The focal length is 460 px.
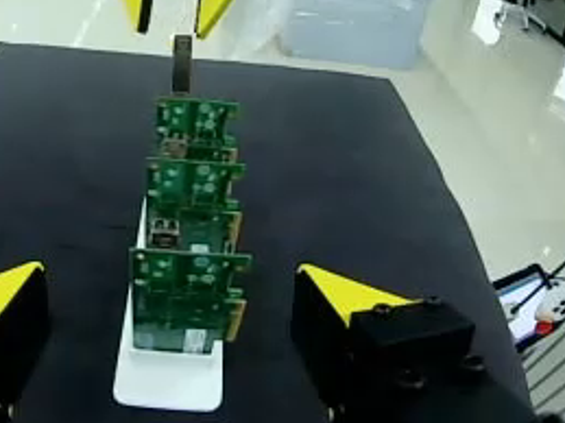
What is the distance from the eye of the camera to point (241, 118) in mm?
612

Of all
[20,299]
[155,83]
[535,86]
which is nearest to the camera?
[20,299]

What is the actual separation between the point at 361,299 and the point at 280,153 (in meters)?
0.469

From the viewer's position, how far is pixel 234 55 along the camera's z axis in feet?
7.487

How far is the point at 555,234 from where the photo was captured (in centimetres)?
174.1

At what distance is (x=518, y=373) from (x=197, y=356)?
304mm

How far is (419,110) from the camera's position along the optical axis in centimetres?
226.7

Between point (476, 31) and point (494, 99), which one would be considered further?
point (476, 31)

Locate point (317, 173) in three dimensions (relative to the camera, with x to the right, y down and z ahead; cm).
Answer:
(4.2, -4.5, 55.5)

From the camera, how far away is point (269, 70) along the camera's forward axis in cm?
72.6

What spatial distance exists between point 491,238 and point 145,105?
149.1cm

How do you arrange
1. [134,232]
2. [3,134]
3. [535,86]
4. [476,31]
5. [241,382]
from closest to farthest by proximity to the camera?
[241,382] < [134,232] < [3,134] < [535,86] < [476,31]

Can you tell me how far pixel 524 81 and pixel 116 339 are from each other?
3.283 meters

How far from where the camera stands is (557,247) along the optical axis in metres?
1.680

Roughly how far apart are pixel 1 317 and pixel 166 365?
27.0 cm

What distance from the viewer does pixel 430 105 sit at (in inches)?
91.25

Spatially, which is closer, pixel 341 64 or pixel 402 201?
pixel 402 201

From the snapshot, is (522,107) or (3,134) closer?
(3,134)

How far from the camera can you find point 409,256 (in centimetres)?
48.3

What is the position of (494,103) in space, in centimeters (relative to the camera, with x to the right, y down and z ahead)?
(129.2, -55.9, 250.3)

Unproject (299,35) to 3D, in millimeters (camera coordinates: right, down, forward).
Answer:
(111, -912, 2301)

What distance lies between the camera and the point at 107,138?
522 millimetres

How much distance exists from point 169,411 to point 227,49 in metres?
2.261
